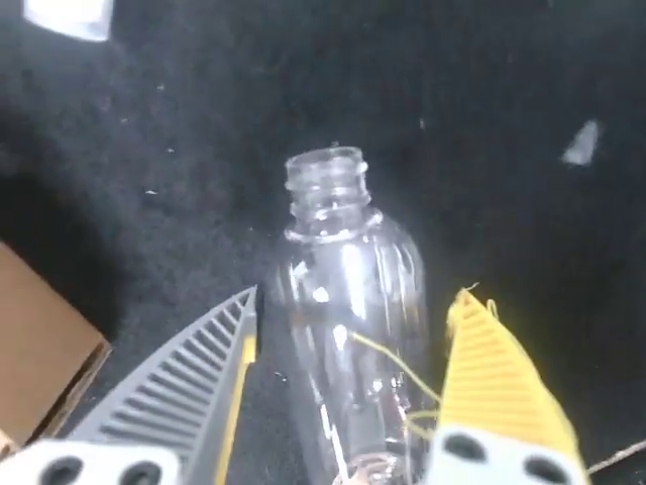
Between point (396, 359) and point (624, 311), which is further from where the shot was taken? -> point (624, 311)
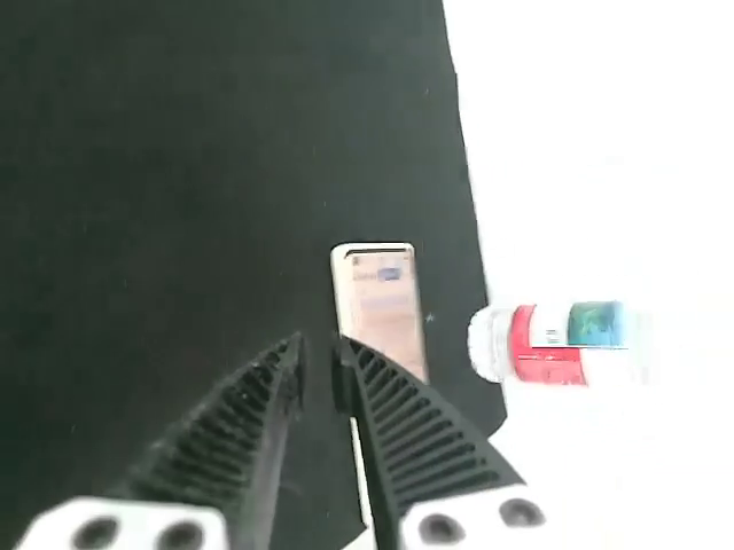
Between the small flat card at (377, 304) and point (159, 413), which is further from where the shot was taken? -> small flat card at (377, 304)
